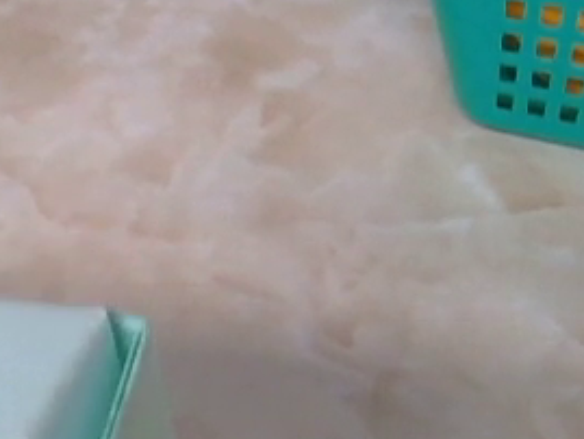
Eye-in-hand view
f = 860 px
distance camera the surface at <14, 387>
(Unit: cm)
The camera is 7cm from the surface at <14, 387>.
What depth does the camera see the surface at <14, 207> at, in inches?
Close to 12in.
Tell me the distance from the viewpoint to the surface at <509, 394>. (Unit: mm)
Looks like 231mm.
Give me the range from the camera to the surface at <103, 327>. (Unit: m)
Roughly 0.08m from the viewpoint.
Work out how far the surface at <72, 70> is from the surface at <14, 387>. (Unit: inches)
Roughly 11in.
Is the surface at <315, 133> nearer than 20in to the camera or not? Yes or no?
yes
